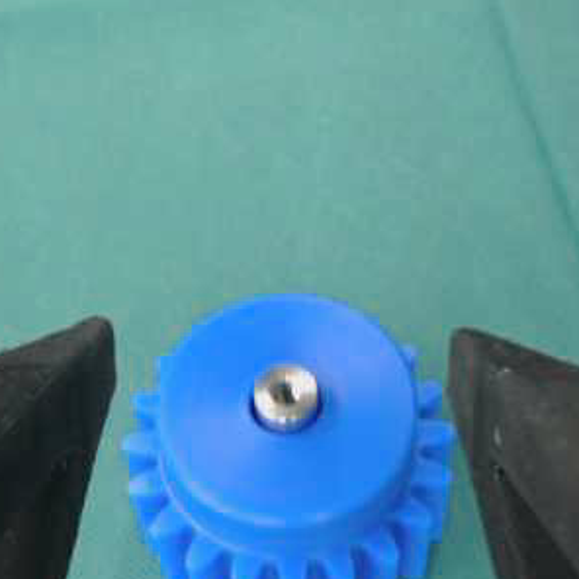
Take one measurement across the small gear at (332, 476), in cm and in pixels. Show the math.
Real size ≈ 6.4 cm
Opposite edges: (126, 438), (449, 498)
Size in pixels = sqrt((449 - 126)^2 + (498 - 438)^2) = 329 px
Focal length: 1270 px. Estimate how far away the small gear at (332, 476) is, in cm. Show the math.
Depth = focal length * real size / size in pixels = 1270 * 6.4 / 329 = 24.7 cm
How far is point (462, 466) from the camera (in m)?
0.28
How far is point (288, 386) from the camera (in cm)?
23.7
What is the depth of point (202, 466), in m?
0.23
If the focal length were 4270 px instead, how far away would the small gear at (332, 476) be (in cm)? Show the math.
Depth = focal length * real size / size in pixels = 4270 * 6.4 / 329 = 83.1 cm
